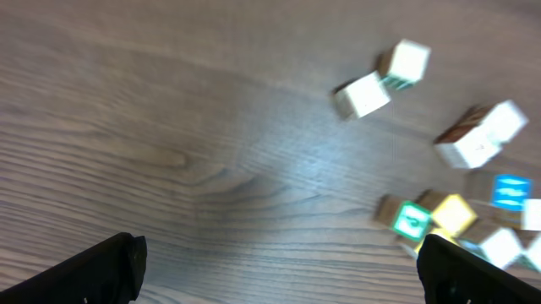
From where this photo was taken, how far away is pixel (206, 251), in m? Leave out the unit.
0.257

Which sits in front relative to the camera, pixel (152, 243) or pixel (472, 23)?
pixel (152, 243)

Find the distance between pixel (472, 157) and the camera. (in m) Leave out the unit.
0.253

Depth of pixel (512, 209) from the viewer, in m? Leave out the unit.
0.257

